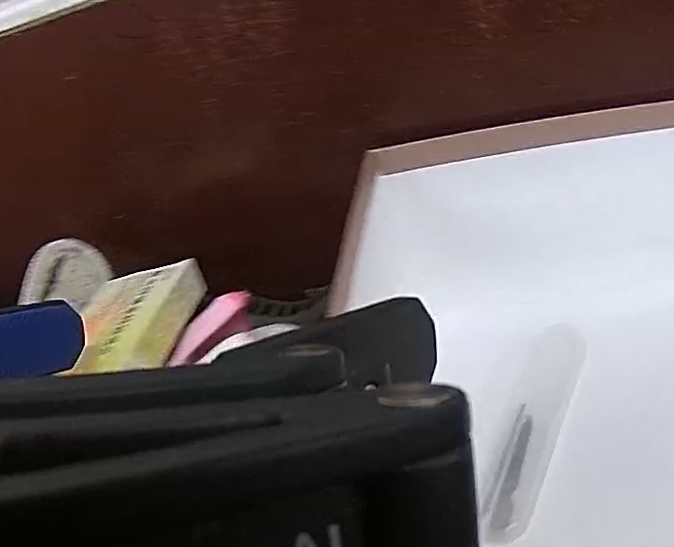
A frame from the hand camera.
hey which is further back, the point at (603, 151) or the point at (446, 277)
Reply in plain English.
Given the point at (603, 151) and the point at (446, 277), the farther one from the lens is the point at (446, 277).
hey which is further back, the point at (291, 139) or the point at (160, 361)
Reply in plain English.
Given the point at (291, 139) and the point at (160, 361), the farther one from the lens is the point at (291, 139).
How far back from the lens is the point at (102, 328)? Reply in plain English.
The z-distance from the camera to the point at (102, 328) is 14.2 inches.
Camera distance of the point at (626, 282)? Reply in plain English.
The point at (626, 282) has a depth from the camera of 16.2 inches.
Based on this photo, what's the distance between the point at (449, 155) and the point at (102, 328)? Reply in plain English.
Taking depth into account, the point at (449, 155) and the point at (102, 328) are 7.9 inches apart.
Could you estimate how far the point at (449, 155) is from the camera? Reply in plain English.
The estimated depth of the point at (449, 155) from the camera is 14.9 inches.
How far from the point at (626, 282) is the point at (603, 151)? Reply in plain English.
Going straight from the point at (603, 151) to the point at (626, 282) covers 3.6 inches.
